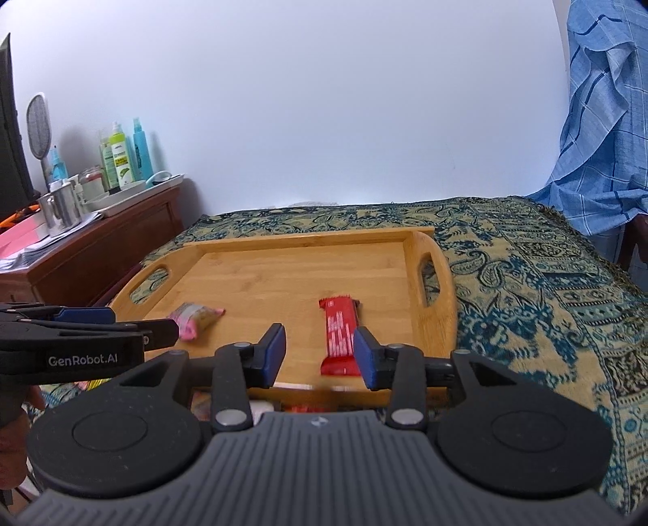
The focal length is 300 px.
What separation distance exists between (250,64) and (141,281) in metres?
0.555

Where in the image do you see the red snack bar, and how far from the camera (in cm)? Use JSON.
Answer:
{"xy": [340, 336], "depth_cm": 22.4}

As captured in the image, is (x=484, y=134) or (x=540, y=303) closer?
(x=540, y=303)

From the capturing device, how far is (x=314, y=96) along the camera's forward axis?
61.0cm

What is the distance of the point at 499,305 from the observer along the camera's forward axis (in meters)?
0.254

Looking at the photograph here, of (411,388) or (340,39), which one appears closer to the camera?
(411,388)

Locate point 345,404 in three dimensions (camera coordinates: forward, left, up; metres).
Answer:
(0.185, -0.016, -0.097)

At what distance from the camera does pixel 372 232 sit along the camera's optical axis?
1.280 feet

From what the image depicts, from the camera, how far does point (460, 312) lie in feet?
0.842

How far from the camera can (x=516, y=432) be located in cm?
4.4

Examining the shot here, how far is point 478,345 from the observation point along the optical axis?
218 mm

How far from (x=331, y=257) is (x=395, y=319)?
142 millimetres

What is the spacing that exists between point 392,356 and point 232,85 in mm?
740

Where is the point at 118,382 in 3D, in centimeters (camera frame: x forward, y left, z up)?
(6.2, 5.4, -3.3)

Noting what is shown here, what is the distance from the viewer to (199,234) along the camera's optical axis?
0.608 m

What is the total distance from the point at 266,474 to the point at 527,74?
0.793 m

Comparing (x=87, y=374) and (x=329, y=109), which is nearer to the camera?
(x=87, y=374)

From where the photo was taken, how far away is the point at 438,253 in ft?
0.917
